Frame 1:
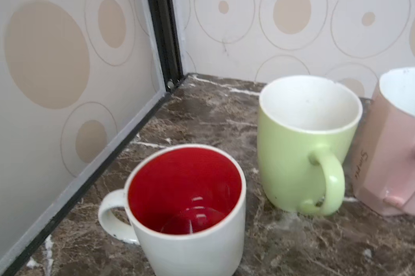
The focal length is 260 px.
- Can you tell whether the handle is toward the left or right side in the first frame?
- Left.
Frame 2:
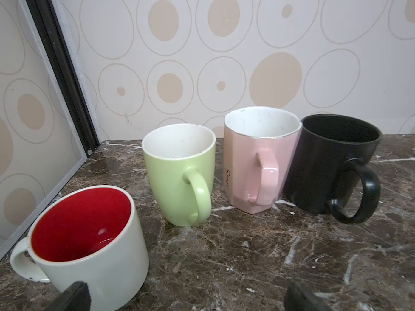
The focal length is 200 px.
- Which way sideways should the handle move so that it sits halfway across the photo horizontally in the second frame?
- Left.
